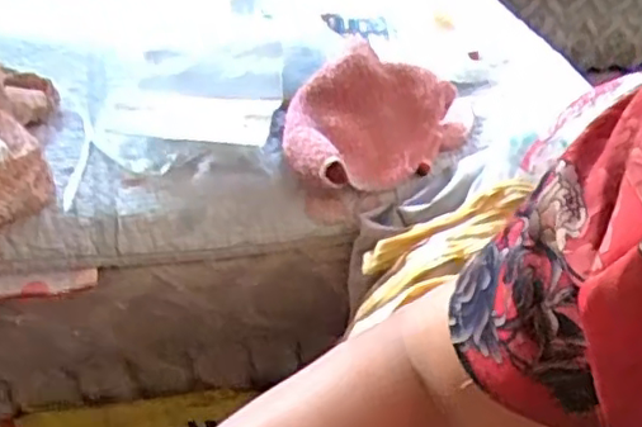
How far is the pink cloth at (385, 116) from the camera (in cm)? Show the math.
Opposite edges: (282, 129), (467, 130)
Physical size ≈ 17.0 cm
Apparent size = sqrt((467 - 282)^2 + (130 - 129)^2) = 185 px
Focal length ≈ 750 px
Depth = focal length * physical size / apparent size = 750 * 17.0 / 185 = 68.9 cm
